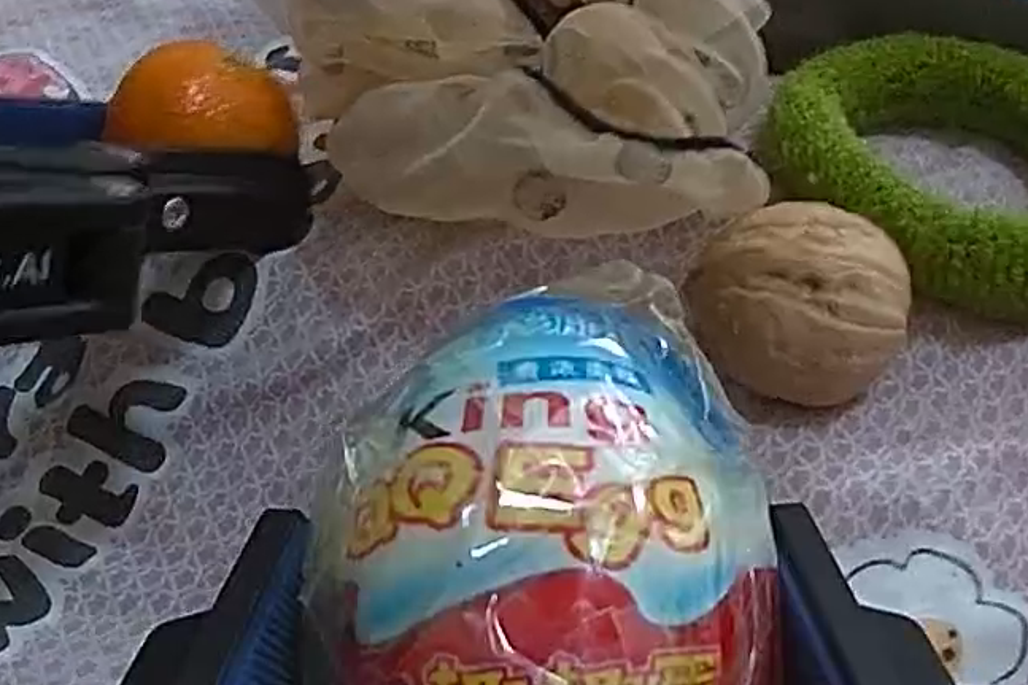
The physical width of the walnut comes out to 3.3cm.
